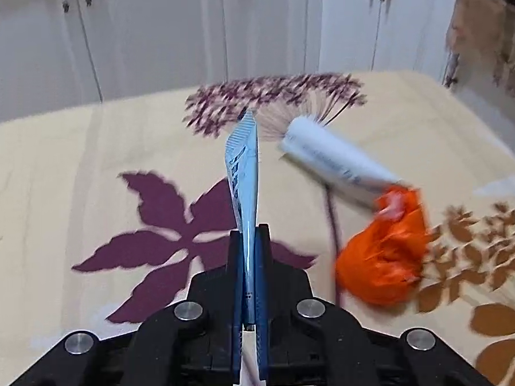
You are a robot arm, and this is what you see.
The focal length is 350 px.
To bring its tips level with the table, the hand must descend 5.7 cm.
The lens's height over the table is 16.8 cm.
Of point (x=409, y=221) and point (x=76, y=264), point (x=76, y=264) is lower.
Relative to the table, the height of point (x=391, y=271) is 2.9 cm.
